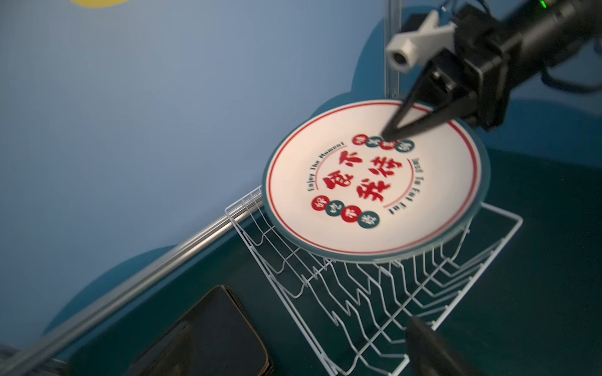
**Toward the top round plate at <364, 199>, does the dish rack at <350, 303> need to move up or down in the image?**
up

**Does the dish rack at <350, 303> lie farther from the camera than the top round plate at <364, 199>, or closer to it?**
farther

**Should the robot shift its gripper right or left to make more space between the gripper and the top round plate at <364, 199>?**
left

**Gripper needs clearance from the dish rack at <350, 303>. Right or left?**
left

